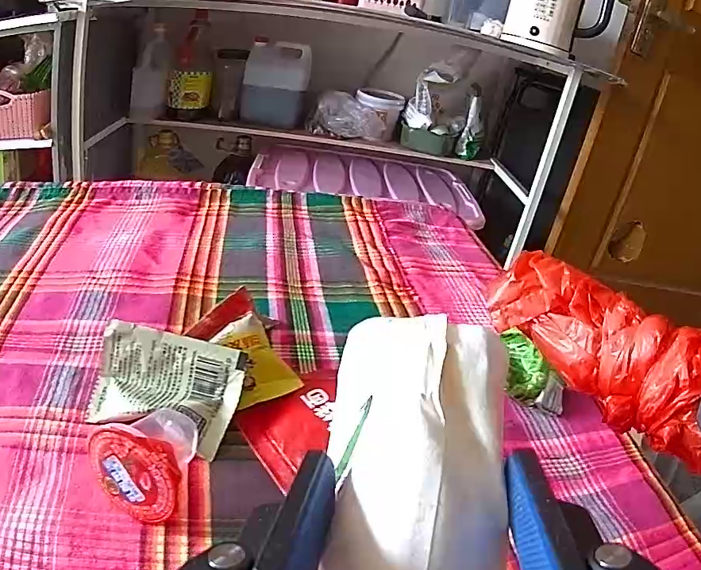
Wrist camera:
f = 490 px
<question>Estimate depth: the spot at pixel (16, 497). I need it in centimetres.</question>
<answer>17.2cm</answer>
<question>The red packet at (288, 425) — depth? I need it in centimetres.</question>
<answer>23.3cm</answer>
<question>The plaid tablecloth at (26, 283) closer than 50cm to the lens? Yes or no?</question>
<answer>yes</answer>
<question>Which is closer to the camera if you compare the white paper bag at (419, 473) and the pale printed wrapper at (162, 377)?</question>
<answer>the white paper bag</answer>
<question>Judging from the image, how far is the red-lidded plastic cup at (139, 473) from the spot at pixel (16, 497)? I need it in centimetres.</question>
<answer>7.6cm</answer>
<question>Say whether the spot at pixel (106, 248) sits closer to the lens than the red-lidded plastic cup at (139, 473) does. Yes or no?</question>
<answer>no</answer>
